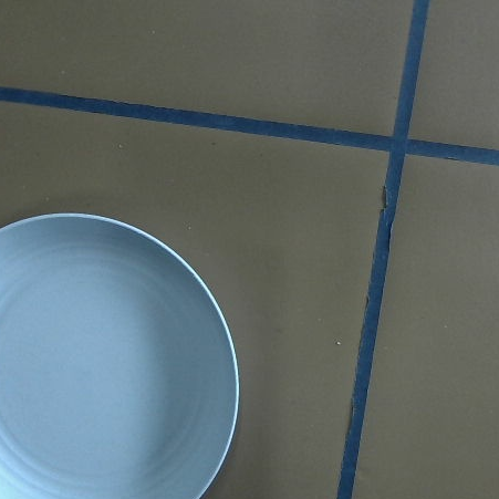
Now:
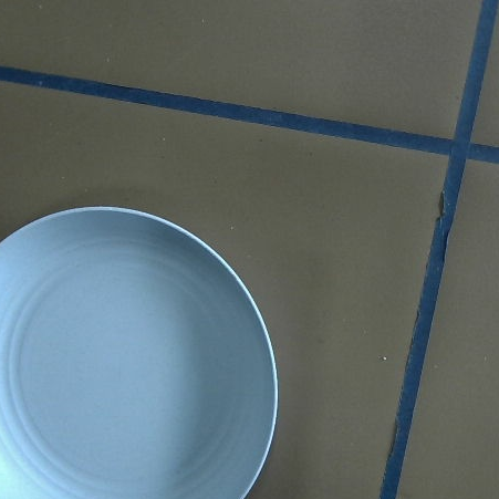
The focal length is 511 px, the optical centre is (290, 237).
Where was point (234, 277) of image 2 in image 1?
[193, 274]
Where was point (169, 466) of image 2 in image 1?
[140, 458]
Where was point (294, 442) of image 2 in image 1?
[259, 427]
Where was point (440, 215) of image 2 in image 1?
[384, 207]
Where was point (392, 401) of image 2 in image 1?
[348, 382]
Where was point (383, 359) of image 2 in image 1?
[337, 344]
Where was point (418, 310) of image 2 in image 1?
[368, 296]
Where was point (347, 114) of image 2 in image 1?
[294, 116]
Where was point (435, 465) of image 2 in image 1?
[390, 440]
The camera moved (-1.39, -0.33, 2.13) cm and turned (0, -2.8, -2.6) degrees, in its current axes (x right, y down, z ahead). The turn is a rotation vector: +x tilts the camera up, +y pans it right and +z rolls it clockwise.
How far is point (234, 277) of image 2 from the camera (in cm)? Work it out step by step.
Same point in image 1: (193, 274)
Lens distortion: small
With the camera's turn undone = (193, 274) rotated by (0, 2.8, 2.6) degrees = (217, 270)
Disparity in x = 217 - 234 = -17 px
Pixels from centre = 217 - 290 = -73 px
Depth = (focal length · move right - pixels from centre · move ahead) / disparity = (511 · (-1.39) - (-73) · 2.13) / (-17) = (-710.29 - (-155.49)) / (-17) = -554.8 / (-17) = 32.6 cm
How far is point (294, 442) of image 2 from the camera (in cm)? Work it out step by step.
Same point in image 1: (259, 427)
Lens distortion: small
With the camera's turn undone = (259, 427) rotated by (0, 2.8, 2.6) degrees = (275, 426)
Disparity in x = 275 - 294 = -19 px
Pixels from centre = 275 - 290 = -15 px
Depth = (focal length · move right - pixels from centre · move ahead) / disparity = (511 · (-1.39) - (-15) · 2.13) / (-19) = (-710.29 - (-31.95)) / (-19) = -678.34 / (-19) = 35.7 cm
